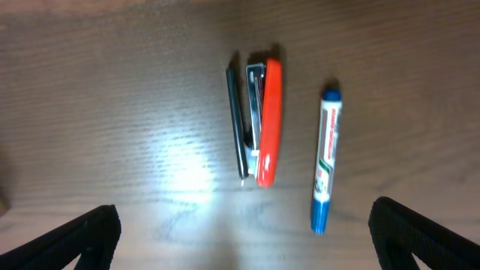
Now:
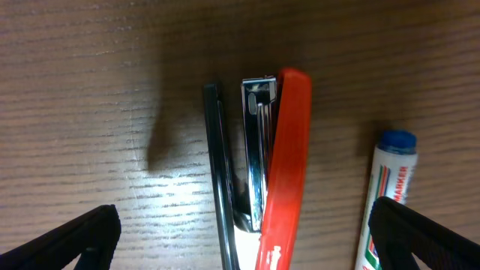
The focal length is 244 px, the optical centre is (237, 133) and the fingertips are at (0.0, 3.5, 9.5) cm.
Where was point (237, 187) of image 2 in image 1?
[245, 127]
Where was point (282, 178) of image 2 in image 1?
[268, 118]
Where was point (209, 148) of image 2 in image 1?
[230, 106]
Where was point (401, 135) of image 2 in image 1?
[332, 91]
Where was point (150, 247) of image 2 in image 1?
[194, 168]
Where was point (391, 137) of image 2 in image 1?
[327, 93]
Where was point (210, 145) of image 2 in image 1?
[230, 104]
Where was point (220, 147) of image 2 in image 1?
[236, 105]
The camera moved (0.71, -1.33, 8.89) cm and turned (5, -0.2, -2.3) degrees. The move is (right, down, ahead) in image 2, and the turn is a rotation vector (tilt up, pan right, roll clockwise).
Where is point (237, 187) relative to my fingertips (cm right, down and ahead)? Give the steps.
Match in image 1: (245, 127)
Lens distortion: small
With the camera's turn undone = (245, 127) rotated by (-5, 0.2, 2.3) degrees = (246, 149)
Shift in y = 149 − 187 = -38 px
Pixels from centre = 149 − 133 = 16 px
Depth = (focal length × move down − pixels from centre × move ahead) ÷ shift = (244 × (-1.33) − 16 × 8.89) ÷ (-38) = (-324.52 − 142.24) ÷ (-38) = -466.76 ÷ (-38) = 12.3 cm
Right of the camera = (x − centre x) × depth ÷ focal length = (237 − 237) × 12.3 ÷ 244 = 0.0 cm
Down from the camera = (y − centre y) × depth ÷ focal length = (187 − 133) × 12.3 ÷ 244 = 2.7 cm
Offset = (right, down, depth) − fingertips = (0.0, 2.7, 12.3) − (0.0, 3.5, 9.5) = (0.0, -0.8, 2.8) cm
Would closing now pinch that exact spot? no
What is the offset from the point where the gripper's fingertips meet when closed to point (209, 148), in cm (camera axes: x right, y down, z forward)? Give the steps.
Match in image 1: (230, 106)
Lens distortion: small
With the camera's turn undone = (230, 106) rotated by (-5, 0.2, 2.3) degrees = (232, 127)
Shift in x = 232 − 209 = 23 px
Pixels from centre = 232 − 237 = -5 px
Depth = (focal length × move right − pixels from centre × move ahead) ÷ shift = (244 × 0.71 − (-5) × 8.89) ÷ 23 = (173.24 − (-44.45)) ÷ 23 = 217.69 ÷ 23 = 9.5 cm
Right of the camera = (x − centre x) × depth ÷ focal length = (209 − 237) × 9.5 ÷ 244 = -1.1 cm
Down from the camera = (y − centre y) × depth ÷ focal length = (148 − 133) × 9.5 ÷ 244 = 0.6 cm
Offset = (right, down, depth) − fingertips = (-1.1, 0.6, 9.5) − (0.0, 3.5, 9.5) = (-1.1, -2.9, 0.0) cm
Would closing now pinch that exact spot? no
